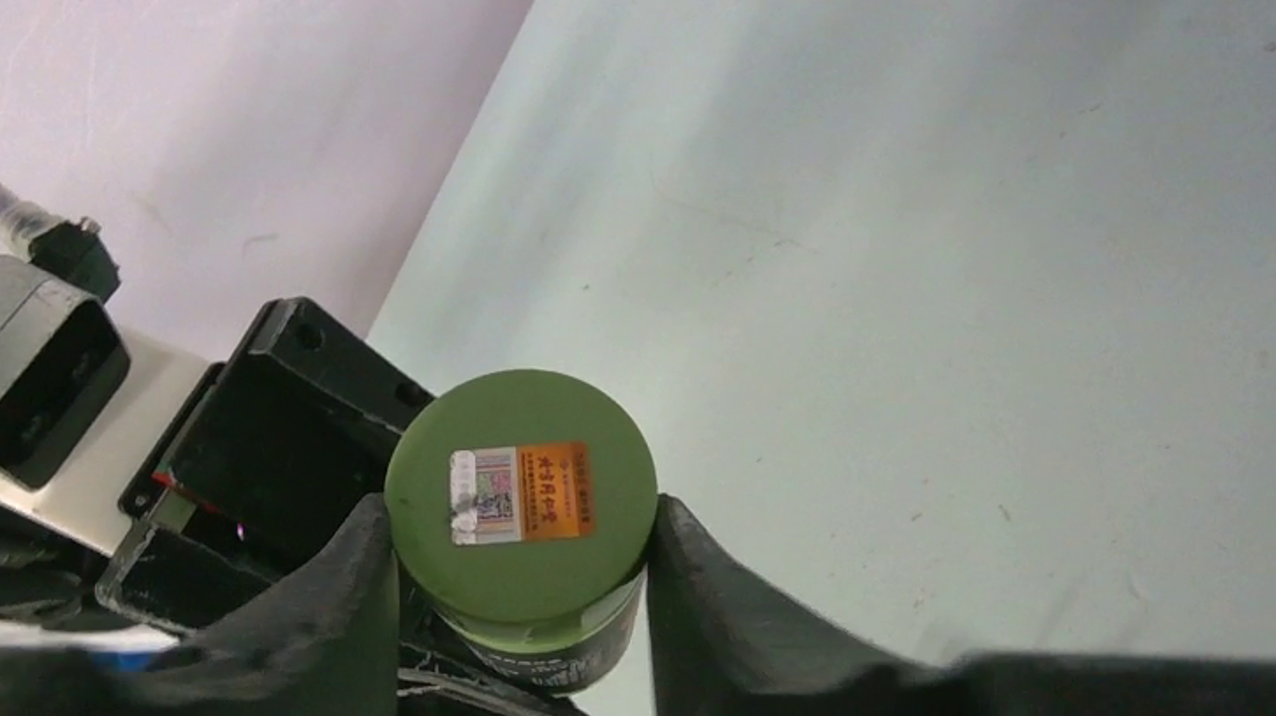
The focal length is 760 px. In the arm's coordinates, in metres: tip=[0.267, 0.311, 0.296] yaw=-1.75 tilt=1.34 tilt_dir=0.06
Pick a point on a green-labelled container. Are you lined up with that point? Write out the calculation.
Green-labelled container: at (521, 489)
Spot straight below the gripper: (533, 508)
Error right in the image ≈ 0.017 m
Error up in the image ≈ -0.003 m
Image right, in the arm's axes = (cos(yaw), sin(yaw)) = (cos(-1.75), sin(-1.75)) = (-0.178, -0.984)
Image up, in the arm's axes = (-sin(yaw), cos(yaw)) = (0.984, -0.178)
Move = error right × image right + error up × image up = 0.017 × (-0.178, -0.984) + (-0.003) × (0.984, -0.178) = (-0.006, -0.016) m
New position = tip + move = (0.267, 0.311) + (-0.006, -0.016) = (0.261, 0.295) m
Distance to move = √((-0.006)² + (-0.016)²) = 0.017 m
Lined up (within 0.02 m)? 0.017 < 0.02, so yes
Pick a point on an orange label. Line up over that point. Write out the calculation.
Orange label: at (558, 516)
Spot straight below the gripper: (533, 508)
Error right in the image ≈ 0.022 m
Error up in the image ≈ -0.008 m
Image right, in the arm's axes = (cos(yaw), sin(yaw)) = (cos(-1.75), sin(-1.75)) = (-0.178, -0.984)
Image up, in the arm's axes = (-sin(yaw), cos(yaw)) = (0.984, -0.178)
Move = error right × image right + error up × image up = 0.022 × (-0.178, -0.984) + (-0.008) × (0.984, -0.178) = (-0.012, -0.020) m
New position = tip + move = (0.267, 0.311) + (-0.012, -0.020) = (0.255, 0.291) m
Distance to move = √((-0.012)² + (-0.020)²) = 0.023 m
Lined up already (within 0.02 m)? 0.023 ≥ 0.02, so no
